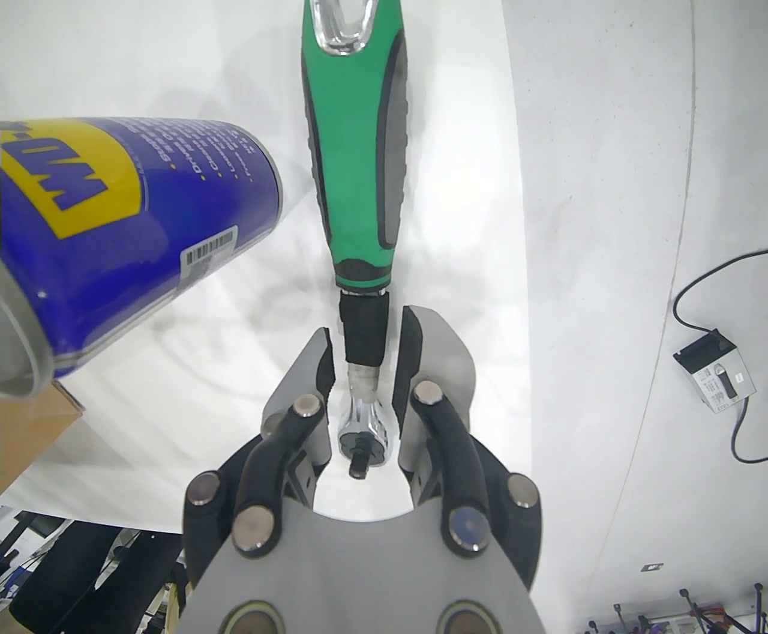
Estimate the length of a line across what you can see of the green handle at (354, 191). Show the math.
Actual span ≈ 6.6 cm
Edges: (354, 37), (354, 291)
Span in pixels = 291 - 37 = 254 px
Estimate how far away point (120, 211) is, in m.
0.050
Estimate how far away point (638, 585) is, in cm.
128.7
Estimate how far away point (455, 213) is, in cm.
10.6
